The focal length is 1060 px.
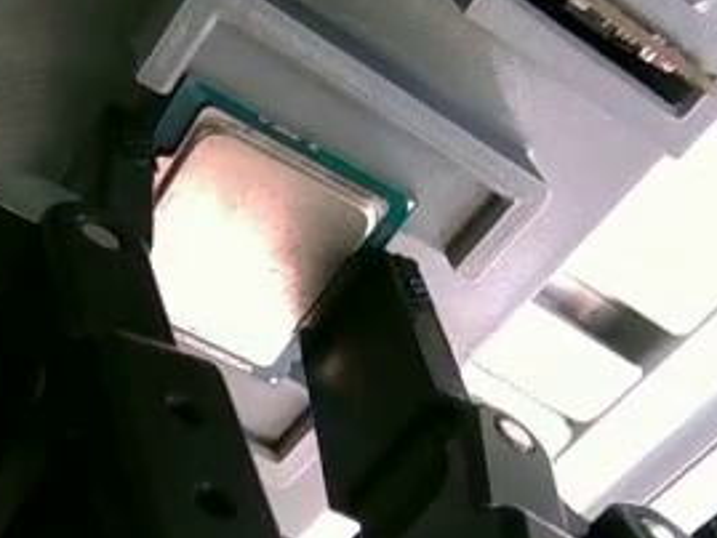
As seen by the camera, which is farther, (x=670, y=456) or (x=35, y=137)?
(x=670, y=456)

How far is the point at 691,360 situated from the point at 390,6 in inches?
3.52

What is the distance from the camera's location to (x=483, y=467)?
11.6 cm

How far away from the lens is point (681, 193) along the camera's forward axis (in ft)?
0.588

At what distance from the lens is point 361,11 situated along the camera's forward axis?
0.486ft

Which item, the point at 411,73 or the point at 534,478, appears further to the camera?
the point at 411,73

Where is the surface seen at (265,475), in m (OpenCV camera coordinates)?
(-0.015, 0.034, 0.172)

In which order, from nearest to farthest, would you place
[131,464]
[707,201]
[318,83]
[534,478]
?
[131,464]
[534,478]
[318,83]
[707,201]

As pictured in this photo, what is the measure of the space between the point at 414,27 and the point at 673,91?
3.5 centimetres

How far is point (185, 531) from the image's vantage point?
0.074 metres

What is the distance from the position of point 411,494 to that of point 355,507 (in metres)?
0.010

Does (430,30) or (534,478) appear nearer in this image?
(534,478)

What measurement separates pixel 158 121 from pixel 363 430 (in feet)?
0.162

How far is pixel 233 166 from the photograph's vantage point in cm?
14.2

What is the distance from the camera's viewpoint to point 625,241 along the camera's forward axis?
0.182m

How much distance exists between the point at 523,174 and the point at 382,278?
0.078 feet

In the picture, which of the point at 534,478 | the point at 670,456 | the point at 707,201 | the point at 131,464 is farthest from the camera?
the point at 670,456

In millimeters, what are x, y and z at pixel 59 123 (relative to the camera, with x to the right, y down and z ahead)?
(-43, -21, 150)

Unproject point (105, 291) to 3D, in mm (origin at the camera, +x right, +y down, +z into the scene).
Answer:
(-25, 2, 102)

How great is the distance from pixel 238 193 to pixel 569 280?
0.066 metres

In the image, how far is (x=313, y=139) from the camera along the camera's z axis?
146mm

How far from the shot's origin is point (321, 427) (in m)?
0.148

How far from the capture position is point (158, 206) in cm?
14.3
